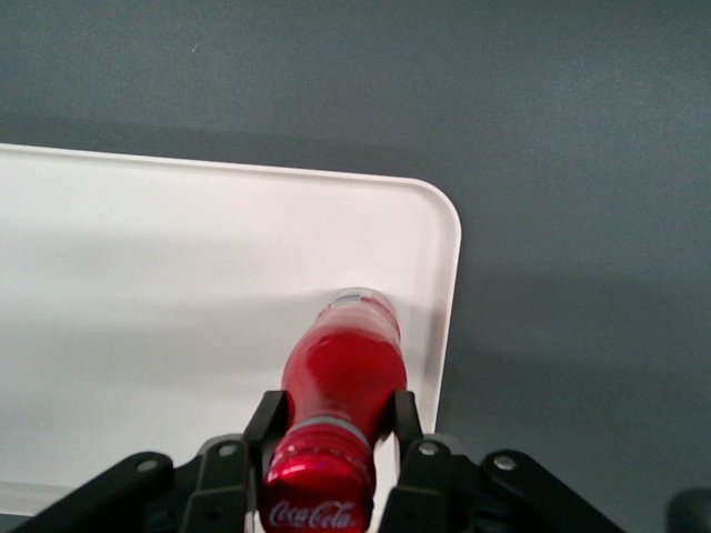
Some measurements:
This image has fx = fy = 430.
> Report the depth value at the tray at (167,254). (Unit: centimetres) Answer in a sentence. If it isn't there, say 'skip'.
The distance between the lens and the tray at (167,254) is 28.2 centimetres.
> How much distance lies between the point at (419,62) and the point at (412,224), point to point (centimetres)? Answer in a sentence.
The point at (419,62) and the point at (412,224) are 9.8 centimetres apart.
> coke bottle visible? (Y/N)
Y
